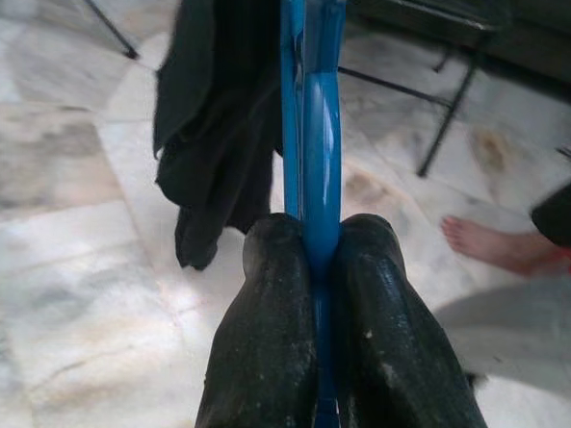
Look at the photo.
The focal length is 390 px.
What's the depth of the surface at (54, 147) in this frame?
Looks like 88.4 centimeters.

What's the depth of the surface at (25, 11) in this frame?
Looks like 105.9 centimeters.

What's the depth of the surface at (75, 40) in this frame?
Looks like 102.9 centimeters.

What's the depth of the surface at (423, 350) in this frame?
Looks like 5.8 centimeters.

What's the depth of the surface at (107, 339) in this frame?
Looks like 70.3 centimeters.

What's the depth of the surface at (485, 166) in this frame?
Looks like 102.0 centimeters.

